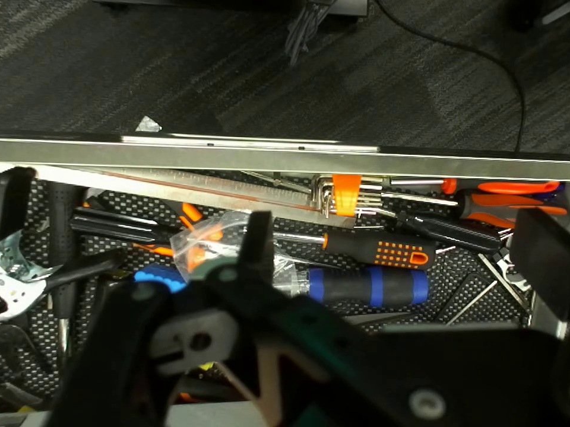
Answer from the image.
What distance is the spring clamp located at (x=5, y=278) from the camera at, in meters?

Approximately 0.358m.

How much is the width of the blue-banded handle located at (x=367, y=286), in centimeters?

roughly 3.7cm

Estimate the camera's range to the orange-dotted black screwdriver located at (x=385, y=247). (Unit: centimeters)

Somewhere near 40.2cm.

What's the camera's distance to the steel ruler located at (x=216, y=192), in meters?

The camera is 0.373m from the steel ruler located at (x=216, y=192).

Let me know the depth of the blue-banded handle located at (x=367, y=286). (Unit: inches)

Depth: 16.1in.

